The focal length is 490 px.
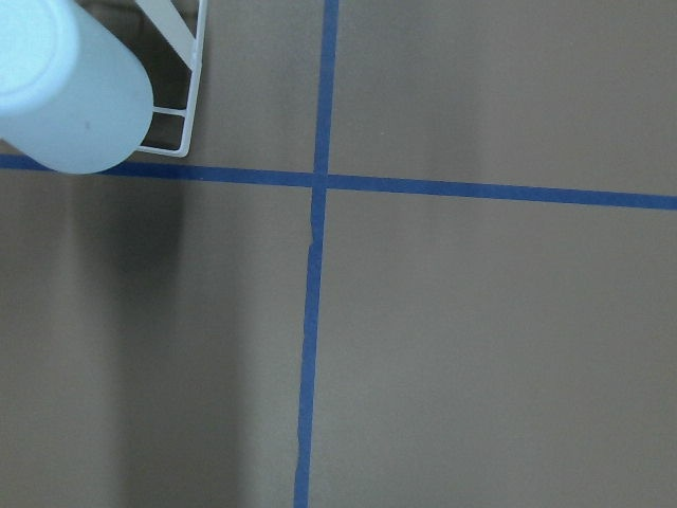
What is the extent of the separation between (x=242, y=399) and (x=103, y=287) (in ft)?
0.402

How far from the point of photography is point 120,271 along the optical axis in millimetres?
334

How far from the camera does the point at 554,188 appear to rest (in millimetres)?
343

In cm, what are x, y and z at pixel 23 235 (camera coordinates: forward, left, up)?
(33.1, 21.4, 1.1)

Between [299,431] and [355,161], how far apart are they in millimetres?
192

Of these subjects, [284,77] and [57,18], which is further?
[284,77]

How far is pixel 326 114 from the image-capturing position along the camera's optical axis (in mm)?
336

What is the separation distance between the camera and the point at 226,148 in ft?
1.094

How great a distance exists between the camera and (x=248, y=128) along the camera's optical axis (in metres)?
0.334

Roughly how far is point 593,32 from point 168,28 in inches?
11.18

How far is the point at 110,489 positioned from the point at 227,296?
0.156 metres

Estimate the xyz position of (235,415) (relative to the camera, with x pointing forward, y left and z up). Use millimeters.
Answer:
(340, 72, -113)

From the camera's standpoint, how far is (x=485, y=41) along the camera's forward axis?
339 mm

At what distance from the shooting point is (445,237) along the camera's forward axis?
342 millimetres

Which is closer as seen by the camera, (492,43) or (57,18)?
(57,18)

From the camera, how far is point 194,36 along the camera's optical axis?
329mm

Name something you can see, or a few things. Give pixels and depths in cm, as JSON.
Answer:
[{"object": "light blue cup", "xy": [69, 89], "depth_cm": 18.6}]

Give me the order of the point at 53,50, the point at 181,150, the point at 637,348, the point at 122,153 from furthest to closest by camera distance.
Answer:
the point at 637,348 → the point at 181,150 → the point at 122,153 → the point at 53,50
